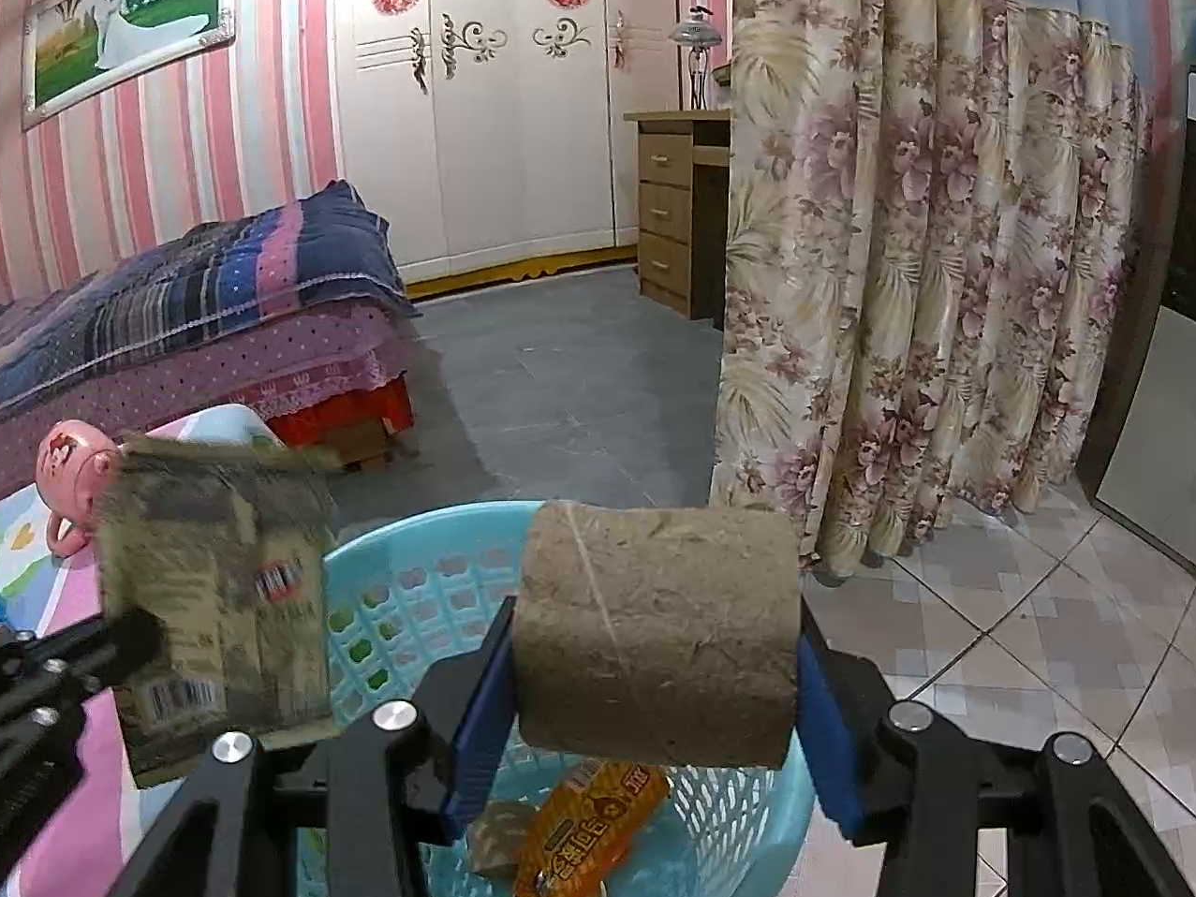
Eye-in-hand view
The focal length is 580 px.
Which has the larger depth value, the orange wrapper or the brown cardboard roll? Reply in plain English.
the orange wrapper
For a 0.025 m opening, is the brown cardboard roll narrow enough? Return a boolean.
False
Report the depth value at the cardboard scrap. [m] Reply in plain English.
0.312 m from the camera.
